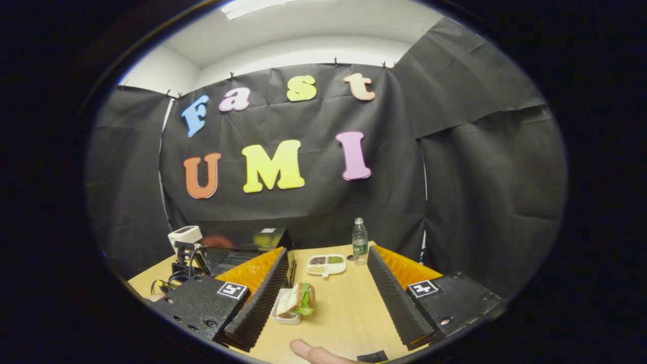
distance camera to the bottle at (359, 241): 0.552 metres
distance camera to pixel (346, 165): 0.899 metres
distance camera to the sandwich at (298, 299): 0.273 metres
distance camera to pixel (363, 85): 0.924 metres
distance camera to pixel (348, 294): 0.382 metres
distance camera to pixel (297, 83): 0.909 metres
